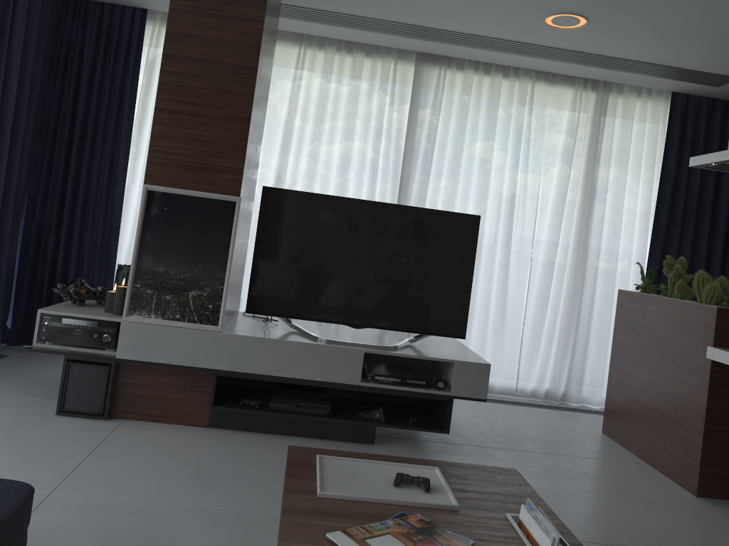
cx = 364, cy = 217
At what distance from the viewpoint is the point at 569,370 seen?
4.96m

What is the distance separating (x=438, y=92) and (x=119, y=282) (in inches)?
108

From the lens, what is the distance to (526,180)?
16.2 feet

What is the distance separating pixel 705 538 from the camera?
8.75 ft

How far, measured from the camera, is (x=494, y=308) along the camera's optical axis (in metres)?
4.92

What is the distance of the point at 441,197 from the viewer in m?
4.93

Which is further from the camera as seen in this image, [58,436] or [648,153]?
[648,153]

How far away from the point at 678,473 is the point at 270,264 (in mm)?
2443

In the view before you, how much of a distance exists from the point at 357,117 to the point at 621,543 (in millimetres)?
3348

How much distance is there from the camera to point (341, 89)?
16.0 ft

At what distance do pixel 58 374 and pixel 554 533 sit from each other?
3313mm

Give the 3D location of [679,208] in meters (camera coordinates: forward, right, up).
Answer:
(4.97, 2.49, 0.07)

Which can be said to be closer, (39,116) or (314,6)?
(314,6)

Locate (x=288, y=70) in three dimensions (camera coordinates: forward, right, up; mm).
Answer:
(4848, -585, 1129)

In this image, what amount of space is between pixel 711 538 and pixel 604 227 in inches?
107

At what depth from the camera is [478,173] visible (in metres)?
4.93

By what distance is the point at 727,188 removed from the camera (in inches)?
196

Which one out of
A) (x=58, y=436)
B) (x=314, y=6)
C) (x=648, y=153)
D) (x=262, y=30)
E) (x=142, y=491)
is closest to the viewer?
(x=142, y=491)

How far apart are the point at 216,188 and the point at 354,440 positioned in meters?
1.51

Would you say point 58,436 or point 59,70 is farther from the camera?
point 59,70

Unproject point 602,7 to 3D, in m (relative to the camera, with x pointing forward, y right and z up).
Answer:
(3.57, 1.35, 1.19)

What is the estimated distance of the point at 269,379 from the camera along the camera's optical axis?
3.22 metres

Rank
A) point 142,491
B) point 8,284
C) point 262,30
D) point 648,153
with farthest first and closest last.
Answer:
1. point 648,153
2. point 8,284
3. point 262,30
4. point 142,491
